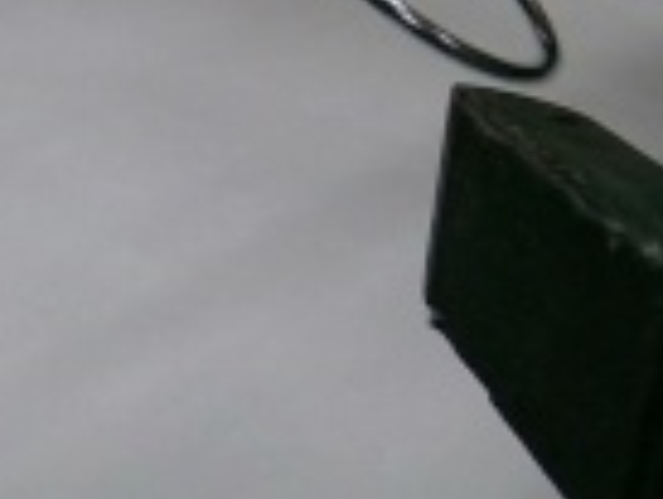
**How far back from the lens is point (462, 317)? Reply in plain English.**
It's 10.7 centimeters away.

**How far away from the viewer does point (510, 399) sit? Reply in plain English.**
About 10.0 centimeters from the camera.

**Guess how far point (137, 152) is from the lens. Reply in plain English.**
30.6 centimeters, roughly.

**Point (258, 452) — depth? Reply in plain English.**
The depth is 25.1 centimeters.

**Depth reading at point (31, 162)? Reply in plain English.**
Approximately 29.3 centimeters.

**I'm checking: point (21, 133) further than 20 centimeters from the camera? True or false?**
true

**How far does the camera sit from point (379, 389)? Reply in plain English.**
It's about 27.3 centimeters away.

